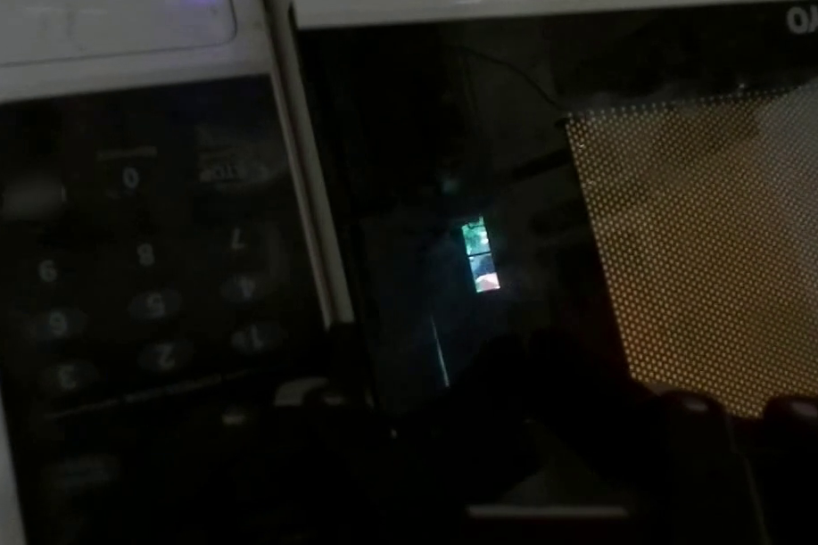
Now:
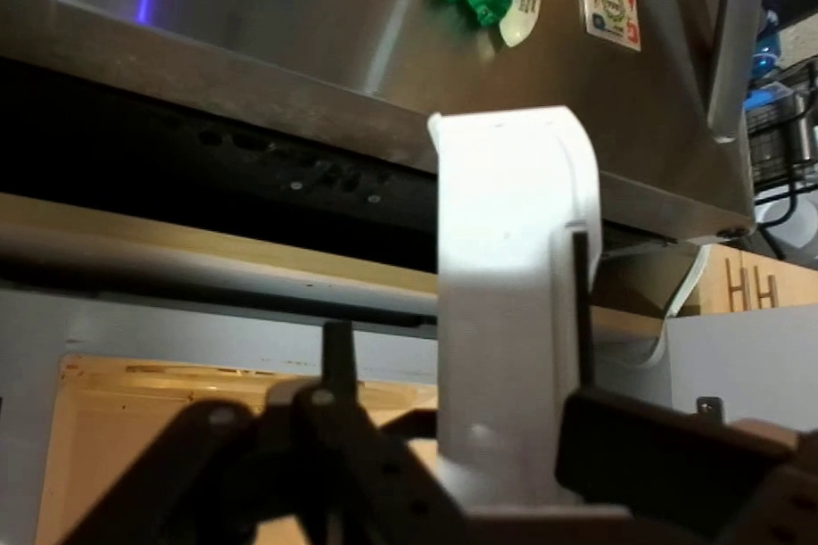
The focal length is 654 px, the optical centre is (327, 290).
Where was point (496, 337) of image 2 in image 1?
out of view
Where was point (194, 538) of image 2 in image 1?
on the gripper
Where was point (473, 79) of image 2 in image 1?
out of view
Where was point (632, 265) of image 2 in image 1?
out of view
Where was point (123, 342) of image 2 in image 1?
hidden
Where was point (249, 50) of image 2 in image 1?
out of view
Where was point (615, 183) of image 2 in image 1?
out of view
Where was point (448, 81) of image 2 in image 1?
out of view
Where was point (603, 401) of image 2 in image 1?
on the gripper
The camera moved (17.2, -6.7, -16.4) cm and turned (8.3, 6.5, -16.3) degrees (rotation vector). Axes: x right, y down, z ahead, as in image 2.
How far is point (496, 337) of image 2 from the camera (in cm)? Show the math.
In image 1: out of view, so can't triangulate
Estimated depth ≈ 16.3 cm
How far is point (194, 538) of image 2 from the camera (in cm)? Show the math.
In image 1: it moves with the camera, so can't triangulate
Estimated depth ≈ 9.7 cm
